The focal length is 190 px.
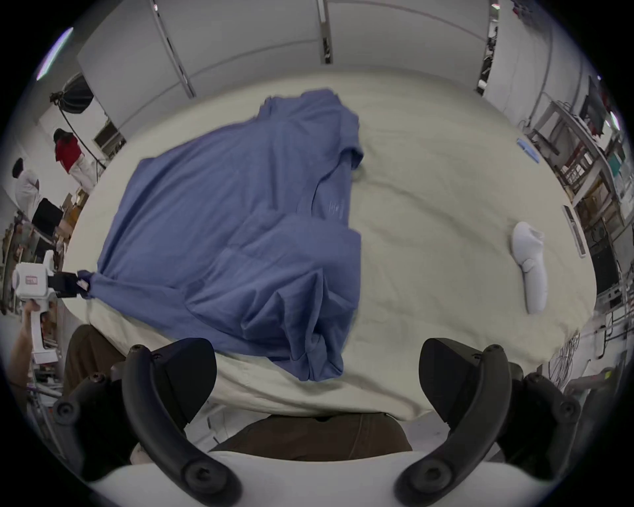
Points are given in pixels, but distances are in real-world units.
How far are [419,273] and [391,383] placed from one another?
122 millimetres

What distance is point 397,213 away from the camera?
0.724 feet

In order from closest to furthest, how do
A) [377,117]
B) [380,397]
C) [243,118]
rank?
[380,397] < [377,117] < [243,118]

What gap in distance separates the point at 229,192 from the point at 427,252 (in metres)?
0.289

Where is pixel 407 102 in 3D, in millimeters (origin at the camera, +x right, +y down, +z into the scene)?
(237, -396, 348)

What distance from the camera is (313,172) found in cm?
25.9

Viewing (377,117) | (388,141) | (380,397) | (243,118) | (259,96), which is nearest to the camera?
(380,397)

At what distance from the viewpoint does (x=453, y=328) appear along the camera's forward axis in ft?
0.527

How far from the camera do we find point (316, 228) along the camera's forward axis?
0.697 feet

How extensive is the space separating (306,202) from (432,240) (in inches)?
6.55

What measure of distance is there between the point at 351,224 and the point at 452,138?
0.333m

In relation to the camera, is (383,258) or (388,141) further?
(388,141)

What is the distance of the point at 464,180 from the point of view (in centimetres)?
23.5

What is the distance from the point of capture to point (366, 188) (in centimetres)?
23.9

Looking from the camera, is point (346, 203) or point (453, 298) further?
point (346, 203)

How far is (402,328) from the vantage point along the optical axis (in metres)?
0.170

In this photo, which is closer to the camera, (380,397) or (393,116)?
(380,397)

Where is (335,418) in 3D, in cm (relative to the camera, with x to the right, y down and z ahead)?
(2.1, 18.5, 15.8)

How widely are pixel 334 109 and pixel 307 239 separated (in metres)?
0.339

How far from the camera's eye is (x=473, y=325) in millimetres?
157

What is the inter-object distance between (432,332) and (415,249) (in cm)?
9.6

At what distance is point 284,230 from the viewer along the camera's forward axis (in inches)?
8.38

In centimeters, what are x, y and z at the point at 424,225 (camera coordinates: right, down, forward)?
(13.5, -3.6, 21.1)
